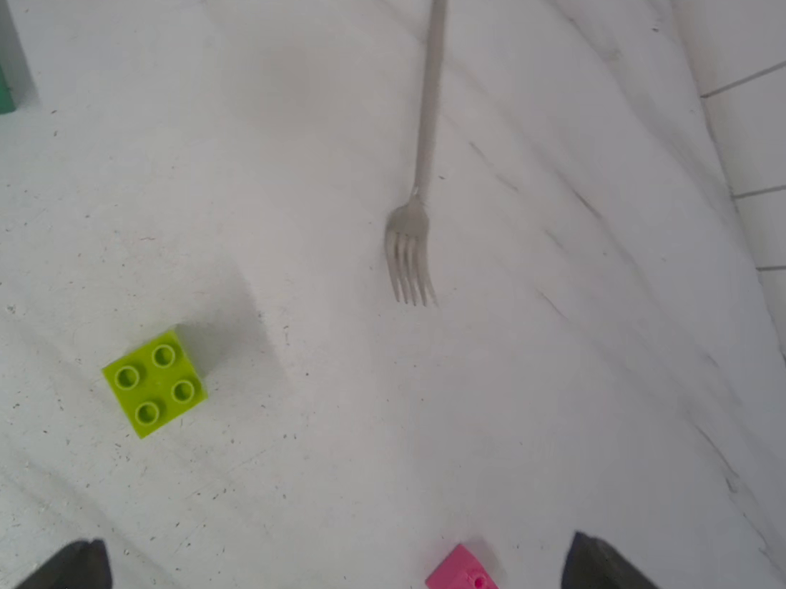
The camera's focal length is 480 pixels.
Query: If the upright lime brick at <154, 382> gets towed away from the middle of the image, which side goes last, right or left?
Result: right
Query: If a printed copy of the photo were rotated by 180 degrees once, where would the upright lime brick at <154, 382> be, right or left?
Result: right
